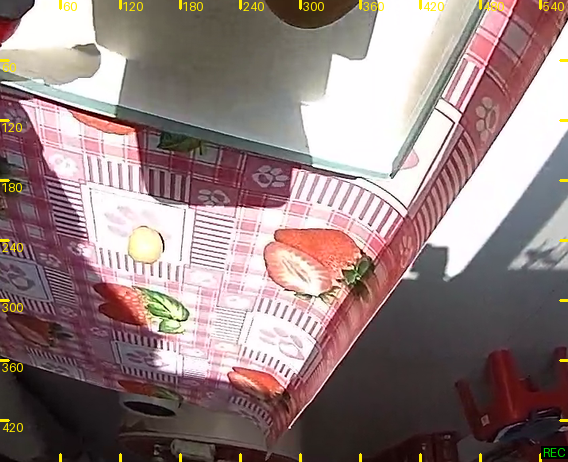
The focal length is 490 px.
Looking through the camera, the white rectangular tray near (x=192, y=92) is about 21.7 cm away.
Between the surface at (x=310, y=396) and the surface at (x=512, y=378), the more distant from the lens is the surface at (x=512, y=378).
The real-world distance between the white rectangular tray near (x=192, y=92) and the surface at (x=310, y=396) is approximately 27.9 cm.
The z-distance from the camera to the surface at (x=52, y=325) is 47.5 cm.
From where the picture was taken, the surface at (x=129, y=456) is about 335.0 cm away.
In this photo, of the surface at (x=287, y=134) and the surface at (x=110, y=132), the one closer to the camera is the surface at (x=287, y=134).
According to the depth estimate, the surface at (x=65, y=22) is 20.0 cm from the camera.
